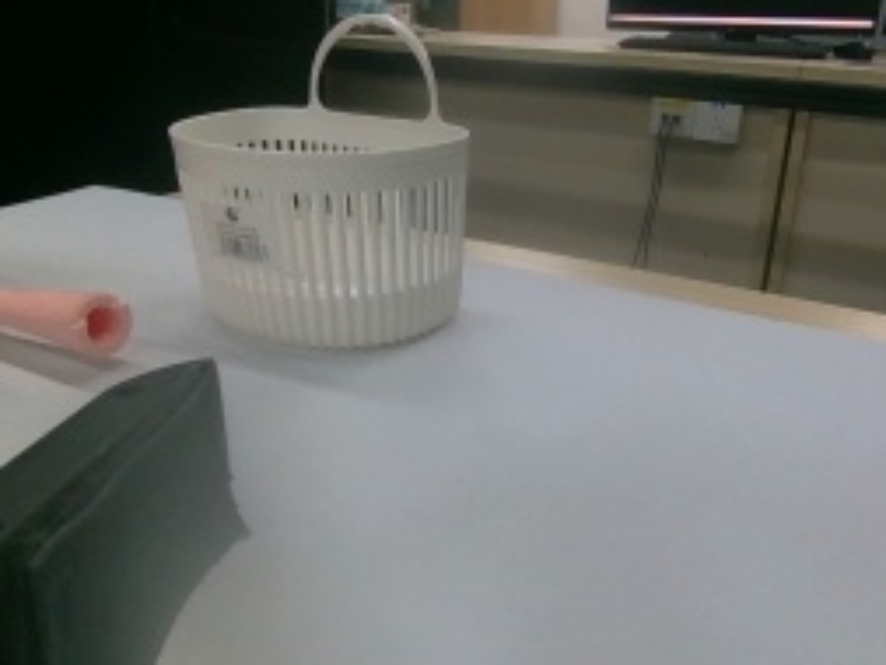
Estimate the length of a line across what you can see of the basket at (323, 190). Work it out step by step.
Physical span ~ 14.2 cm
Edges: (186, 217), (464, 160)
Span in pixels = sqrt((464 - 186)**2 + (217 - 160)**2) = 284 px
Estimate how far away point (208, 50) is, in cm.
138.7
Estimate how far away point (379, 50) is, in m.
1.719
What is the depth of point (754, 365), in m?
0.379
